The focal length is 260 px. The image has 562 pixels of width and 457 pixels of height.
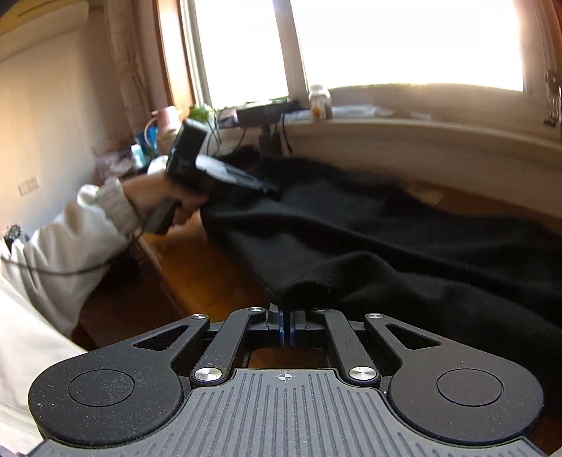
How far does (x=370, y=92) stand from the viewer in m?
0.480

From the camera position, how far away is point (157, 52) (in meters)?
0.898

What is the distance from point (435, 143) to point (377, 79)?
0.760 feet

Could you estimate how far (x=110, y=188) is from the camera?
0.324 m

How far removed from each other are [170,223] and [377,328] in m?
0.352

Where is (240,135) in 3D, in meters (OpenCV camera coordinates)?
(-0.133, -0.296, 0.667)

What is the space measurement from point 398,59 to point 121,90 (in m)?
1.451

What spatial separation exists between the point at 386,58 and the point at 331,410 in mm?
618

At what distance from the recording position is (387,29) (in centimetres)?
39.1

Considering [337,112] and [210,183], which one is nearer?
[210,183]

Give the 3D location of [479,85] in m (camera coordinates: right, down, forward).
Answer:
(0.347, -0.287, 0.312)

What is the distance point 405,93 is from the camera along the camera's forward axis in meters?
0.424

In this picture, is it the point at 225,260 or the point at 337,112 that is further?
the point at 337,112

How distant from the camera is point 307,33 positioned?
1.721 ft

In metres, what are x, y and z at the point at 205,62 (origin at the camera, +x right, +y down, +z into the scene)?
(-0.363, -0.782, 0.893)

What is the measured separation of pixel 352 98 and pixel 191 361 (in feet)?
1.970

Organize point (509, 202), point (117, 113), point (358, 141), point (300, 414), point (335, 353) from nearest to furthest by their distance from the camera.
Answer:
point (300, 414)
point (335, 353)
point (509, 202)
point (358, 141)
point (117, 113)

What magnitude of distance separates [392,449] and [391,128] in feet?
1.527

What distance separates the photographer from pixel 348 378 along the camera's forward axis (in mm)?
60

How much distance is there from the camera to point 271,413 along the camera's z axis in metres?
0.047

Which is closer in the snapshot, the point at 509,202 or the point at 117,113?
the point at 509,202

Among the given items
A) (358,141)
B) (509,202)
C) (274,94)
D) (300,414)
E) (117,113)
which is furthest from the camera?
(117,113)

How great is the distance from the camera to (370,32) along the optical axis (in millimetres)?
422
